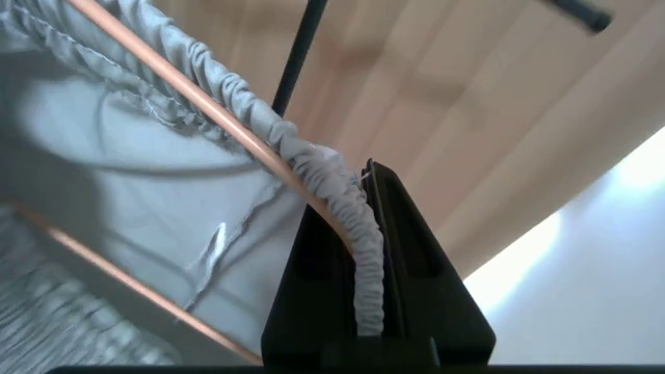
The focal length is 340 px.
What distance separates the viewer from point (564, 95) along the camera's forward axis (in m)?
0.727

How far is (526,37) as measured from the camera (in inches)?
25.45

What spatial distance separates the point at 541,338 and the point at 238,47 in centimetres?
96.9

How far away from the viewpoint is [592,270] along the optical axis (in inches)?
30.38

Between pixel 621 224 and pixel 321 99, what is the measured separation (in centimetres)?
69.7

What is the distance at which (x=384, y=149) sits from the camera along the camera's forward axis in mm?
840

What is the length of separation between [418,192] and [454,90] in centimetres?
32.5

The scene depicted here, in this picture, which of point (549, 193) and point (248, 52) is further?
point (549, 193)

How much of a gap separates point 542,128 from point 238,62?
2.253 feet

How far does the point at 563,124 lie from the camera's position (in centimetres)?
77.1

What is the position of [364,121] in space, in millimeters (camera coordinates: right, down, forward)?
(83, -147, 772)

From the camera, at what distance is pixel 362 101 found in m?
0.731

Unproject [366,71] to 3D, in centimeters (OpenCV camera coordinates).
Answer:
(7.7, -22.7, 67.6)

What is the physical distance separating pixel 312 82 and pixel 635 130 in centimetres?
70.4

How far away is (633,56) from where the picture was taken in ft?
2.105

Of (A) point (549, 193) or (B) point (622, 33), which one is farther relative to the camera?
(A) point (549, 193)

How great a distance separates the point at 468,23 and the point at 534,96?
25.3cm

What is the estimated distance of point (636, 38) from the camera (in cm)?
62.7

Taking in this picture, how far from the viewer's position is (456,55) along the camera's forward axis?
662 millimetres

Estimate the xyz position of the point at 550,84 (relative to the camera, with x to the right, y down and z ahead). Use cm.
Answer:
(47.9, -21.8, 73.0)
